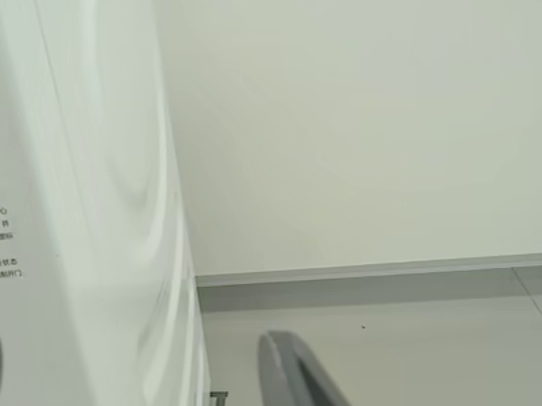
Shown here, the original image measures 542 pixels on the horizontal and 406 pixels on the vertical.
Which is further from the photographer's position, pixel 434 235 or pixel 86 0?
pixel 434 235

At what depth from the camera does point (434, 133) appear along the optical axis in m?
0.959

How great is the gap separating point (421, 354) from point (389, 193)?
0.746 ft

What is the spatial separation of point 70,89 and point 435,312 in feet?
2.654

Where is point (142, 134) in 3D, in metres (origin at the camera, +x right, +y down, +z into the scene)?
(-0.114, -0.062, 0.588)

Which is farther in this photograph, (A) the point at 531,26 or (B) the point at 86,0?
(A) the point at 531,26

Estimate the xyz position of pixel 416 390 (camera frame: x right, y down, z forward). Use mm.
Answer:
(186, 243, 881)

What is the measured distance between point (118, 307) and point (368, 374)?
0.587 m

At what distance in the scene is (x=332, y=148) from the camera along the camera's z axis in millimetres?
958

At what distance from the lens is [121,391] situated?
384 mm

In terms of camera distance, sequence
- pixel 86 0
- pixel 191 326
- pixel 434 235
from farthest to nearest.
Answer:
1. pixel 434 235
2. pixel 191 326
3. pixel 86 0

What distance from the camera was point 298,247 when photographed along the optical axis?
3.319 ft

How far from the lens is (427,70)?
927 mm

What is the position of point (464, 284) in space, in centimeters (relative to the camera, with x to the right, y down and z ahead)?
(29.6, 13.3, 112.4)

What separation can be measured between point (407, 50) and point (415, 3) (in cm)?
5.3

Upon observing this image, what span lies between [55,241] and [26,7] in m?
0.107

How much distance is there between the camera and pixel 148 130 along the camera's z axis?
2.043 ft

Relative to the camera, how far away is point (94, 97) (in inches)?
16.31

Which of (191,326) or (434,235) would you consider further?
(434,235)

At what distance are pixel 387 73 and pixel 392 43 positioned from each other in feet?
0.114

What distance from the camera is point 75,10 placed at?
1.287 ft

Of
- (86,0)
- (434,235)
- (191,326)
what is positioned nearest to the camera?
(86,0)

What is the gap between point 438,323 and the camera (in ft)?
3.374
